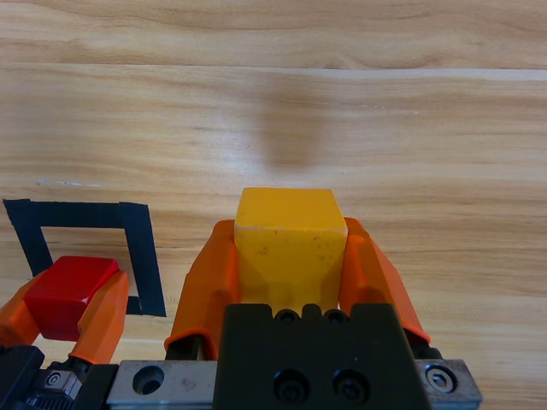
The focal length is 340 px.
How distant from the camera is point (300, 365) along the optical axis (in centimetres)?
6.8

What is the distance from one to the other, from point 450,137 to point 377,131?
1.73 inches

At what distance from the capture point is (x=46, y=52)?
0.185 m

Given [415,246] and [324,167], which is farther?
[415,246]

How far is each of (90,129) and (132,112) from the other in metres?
0.031

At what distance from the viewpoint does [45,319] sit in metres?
0.207

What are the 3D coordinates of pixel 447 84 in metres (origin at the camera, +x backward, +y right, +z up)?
(-0.184, 0.096, 0.070)

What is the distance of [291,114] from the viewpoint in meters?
0.195

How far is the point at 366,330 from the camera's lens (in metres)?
0.076

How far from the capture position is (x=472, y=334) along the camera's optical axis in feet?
0.884

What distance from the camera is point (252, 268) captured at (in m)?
0.125

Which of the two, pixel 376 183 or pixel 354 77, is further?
pixel 376 183

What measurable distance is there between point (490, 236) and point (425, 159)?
77 millimetres

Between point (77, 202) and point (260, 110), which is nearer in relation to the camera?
point (260, 110)

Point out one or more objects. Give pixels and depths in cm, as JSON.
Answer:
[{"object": "yellow cube", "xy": [289, 235], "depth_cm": 11.8}, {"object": "red cube", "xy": [66, 291], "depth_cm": 20.3}]

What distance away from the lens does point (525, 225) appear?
22.3 centimetres

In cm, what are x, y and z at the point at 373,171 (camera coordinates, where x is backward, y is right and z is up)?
(-20.9, 6.3, 2.6)

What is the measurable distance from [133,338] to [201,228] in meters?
0.132
